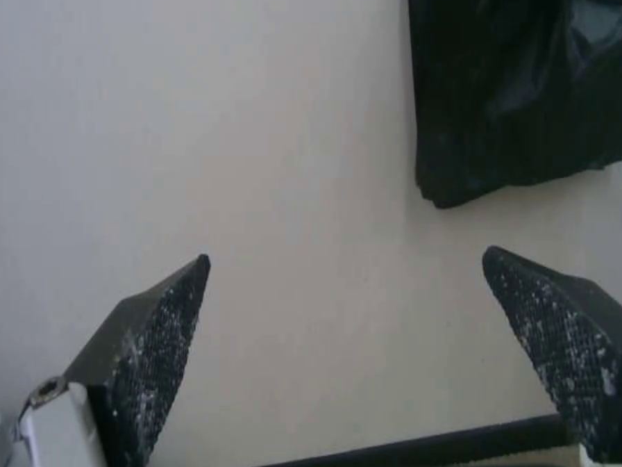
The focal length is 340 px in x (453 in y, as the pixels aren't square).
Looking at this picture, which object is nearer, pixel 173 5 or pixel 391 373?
pixel 173 5

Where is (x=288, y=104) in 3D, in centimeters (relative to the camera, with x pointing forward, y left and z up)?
(38.5, 2.5, 10.9)

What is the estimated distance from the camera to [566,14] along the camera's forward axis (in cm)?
30.1

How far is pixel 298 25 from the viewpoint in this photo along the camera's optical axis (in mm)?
356

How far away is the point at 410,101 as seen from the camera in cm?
37.8

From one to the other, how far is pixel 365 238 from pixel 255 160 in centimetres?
15.7

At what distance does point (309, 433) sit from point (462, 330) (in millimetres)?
290

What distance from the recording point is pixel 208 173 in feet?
1.367

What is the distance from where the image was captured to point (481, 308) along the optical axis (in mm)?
491

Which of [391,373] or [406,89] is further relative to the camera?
[391,373]

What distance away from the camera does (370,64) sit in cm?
36.5

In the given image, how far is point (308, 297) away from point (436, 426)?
298 mm

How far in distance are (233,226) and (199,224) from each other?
4.4 cm

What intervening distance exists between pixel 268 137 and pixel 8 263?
15.80 inches

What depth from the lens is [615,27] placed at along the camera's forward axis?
0.985ft

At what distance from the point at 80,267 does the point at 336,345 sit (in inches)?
14.46

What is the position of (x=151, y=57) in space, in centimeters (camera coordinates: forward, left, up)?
(37.5, 17.6, 14.6)

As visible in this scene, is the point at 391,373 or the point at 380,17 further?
the point at 391,373

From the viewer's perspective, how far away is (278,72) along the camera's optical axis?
374mm

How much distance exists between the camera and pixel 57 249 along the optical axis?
18.26 inches

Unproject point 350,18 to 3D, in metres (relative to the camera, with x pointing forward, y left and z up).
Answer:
(0.351, -0.042, 0.168)
